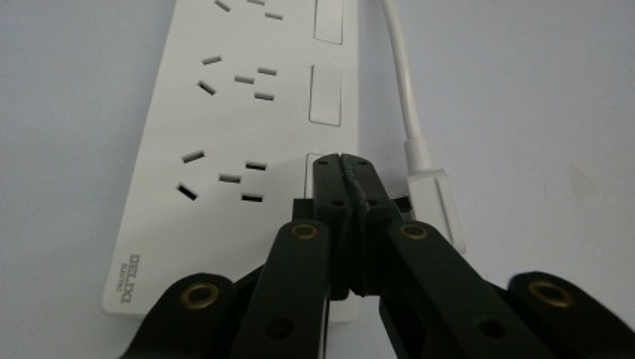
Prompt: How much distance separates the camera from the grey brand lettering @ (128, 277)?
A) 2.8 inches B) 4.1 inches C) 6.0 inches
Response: B) 4.1 inches

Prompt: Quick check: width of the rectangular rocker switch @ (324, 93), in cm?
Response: 1.4 centimeters

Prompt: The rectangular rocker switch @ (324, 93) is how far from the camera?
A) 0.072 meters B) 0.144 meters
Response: B) 0.144 meters

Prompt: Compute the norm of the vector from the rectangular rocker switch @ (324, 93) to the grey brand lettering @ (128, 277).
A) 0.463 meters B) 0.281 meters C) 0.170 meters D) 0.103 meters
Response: D) 0.103 meters

